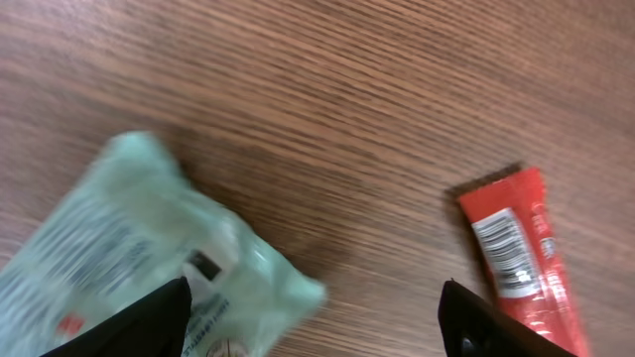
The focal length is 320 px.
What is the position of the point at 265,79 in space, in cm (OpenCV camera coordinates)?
(-1.7, -3.4, 11.2)

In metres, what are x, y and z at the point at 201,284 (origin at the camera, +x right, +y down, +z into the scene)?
(-0.033, 0.031, 0.094)

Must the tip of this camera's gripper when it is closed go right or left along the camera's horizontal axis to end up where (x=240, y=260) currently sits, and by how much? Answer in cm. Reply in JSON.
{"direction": "left", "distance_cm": 2.2}

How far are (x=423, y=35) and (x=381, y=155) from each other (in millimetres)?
46

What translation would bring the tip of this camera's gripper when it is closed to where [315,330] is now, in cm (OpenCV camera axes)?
(0.0, 2.4, 3.0)

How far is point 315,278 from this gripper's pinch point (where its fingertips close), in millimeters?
27

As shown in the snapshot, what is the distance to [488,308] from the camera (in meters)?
0.074

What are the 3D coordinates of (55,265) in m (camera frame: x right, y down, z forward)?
(-0.075, 0.025, 0.092)

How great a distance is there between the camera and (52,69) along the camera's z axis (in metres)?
0.104

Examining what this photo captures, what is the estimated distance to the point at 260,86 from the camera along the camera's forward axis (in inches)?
4.42

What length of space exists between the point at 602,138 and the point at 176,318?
171mm

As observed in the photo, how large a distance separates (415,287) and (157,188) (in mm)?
101

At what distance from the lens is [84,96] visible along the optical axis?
0.347 ft

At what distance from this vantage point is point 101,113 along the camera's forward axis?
0.107 meters

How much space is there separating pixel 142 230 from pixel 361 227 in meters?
0.074

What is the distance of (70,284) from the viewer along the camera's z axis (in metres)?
0.092

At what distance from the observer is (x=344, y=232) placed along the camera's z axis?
12.2cm

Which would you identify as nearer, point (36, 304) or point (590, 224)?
point (36, 304)

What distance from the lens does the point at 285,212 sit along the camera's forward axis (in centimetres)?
11.8

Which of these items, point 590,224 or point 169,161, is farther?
point 590,224

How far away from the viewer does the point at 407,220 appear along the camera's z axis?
124 mm

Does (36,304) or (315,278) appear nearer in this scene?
(36,304)

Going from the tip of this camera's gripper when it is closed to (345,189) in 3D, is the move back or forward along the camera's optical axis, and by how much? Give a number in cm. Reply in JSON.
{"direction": "forward", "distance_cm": 2.5}

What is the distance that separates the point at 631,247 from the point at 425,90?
0.380 ft

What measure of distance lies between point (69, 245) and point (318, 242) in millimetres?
78
